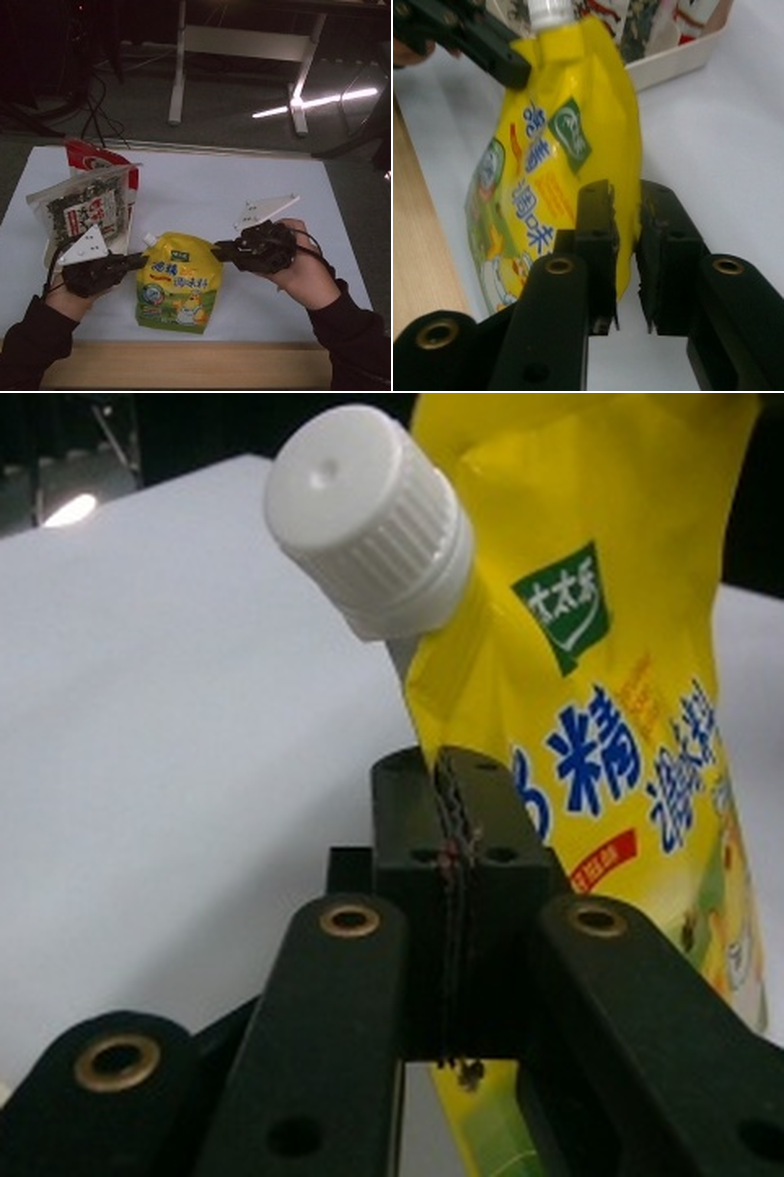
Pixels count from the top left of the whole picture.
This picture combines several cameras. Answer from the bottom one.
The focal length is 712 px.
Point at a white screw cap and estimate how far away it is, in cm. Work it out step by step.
Location: (367, 518)
Edges: (312, 576), (437, 471)
Size in pixels = √((437 − 312)² + (576 − 471)²) = 163 px
Actual size ≈ 2.2 cm
Distance from the camera = focal length × actual size / size in pixels = 712 × 2.2 / 163 = 9.6 cm
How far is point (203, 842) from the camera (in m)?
0.273
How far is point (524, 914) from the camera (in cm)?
8.3
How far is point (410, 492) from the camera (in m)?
0.091
